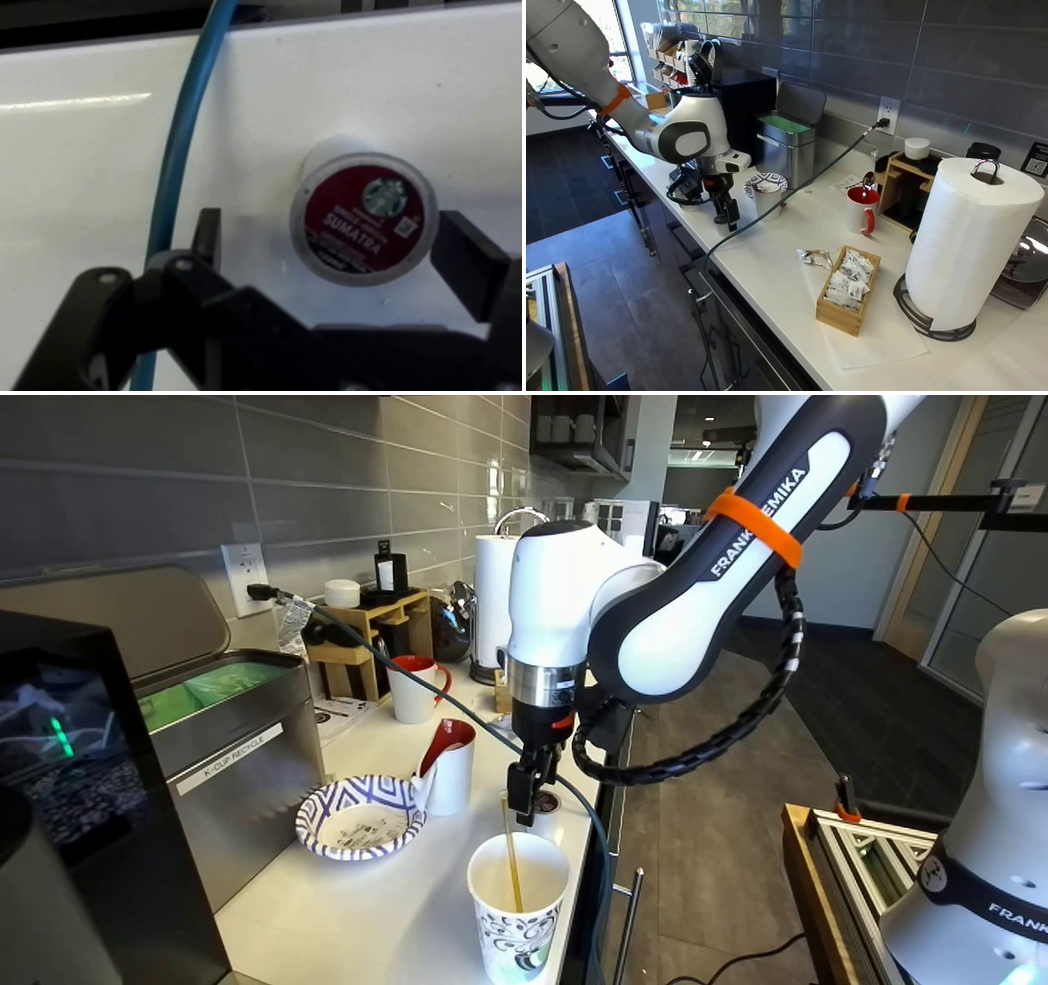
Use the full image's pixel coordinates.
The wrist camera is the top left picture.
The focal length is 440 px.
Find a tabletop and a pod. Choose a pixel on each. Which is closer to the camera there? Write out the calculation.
Tabletop: pixel (37, 187), depth ≈ 19.9 cm
Pod: pixel (363, 220), depth ≈ 14.7 cm
Depths: 14.7 < 19.9
Answer: pod
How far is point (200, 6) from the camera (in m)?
0.225
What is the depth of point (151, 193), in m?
0.196
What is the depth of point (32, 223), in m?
0.206
